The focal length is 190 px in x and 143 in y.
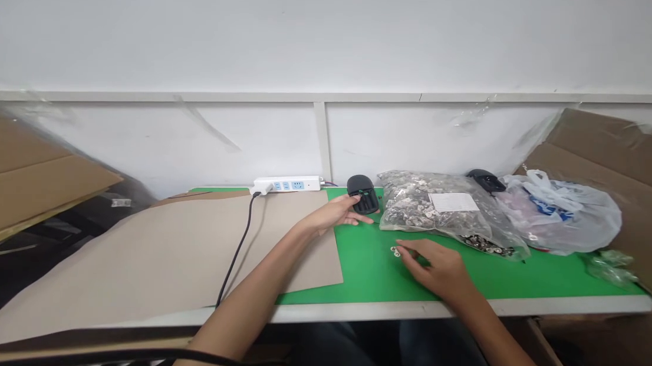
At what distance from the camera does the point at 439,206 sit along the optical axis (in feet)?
1.26

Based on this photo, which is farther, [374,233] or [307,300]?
[374,233]

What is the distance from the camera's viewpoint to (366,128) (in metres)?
0.46

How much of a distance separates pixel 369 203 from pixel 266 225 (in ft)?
0.87

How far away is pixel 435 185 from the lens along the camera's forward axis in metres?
0.43

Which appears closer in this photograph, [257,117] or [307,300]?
[307,300]

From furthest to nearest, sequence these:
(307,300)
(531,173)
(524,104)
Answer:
1. (531,173)
2. (524,104)
3. (307,300)

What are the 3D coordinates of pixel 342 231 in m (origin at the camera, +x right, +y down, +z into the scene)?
(0.041, 0.150, 0.434)

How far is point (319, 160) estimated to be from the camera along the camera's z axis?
53.5 cm

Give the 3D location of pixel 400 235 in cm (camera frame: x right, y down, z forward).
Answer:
(16.7, 15.7, 39.7)

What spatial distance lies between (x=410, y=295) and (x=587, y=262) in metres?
0.39

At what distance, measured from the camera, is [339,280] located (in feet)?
1.12

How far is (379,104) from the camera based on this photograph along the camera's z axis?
0.40 meters

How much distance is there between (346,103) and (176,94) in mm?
358

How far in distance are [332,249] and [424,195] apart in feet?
0.86

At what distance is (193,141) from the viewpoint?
55.6 cm

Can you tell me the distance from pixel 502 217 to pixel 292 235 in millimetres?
463

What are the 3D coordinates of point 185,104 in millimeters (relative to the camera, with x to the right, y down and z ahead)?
(-306, -233, 460)

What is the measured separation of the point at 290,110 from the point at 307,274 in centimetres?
45.3

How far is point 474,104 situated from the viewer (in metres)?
0.37

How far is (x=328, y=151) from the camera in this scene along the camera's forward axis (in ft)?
1.67

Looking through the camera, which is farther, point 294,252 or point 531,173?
point 531,173

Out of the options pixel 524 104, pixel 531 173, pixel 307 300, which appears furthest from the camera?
pixel 531 173
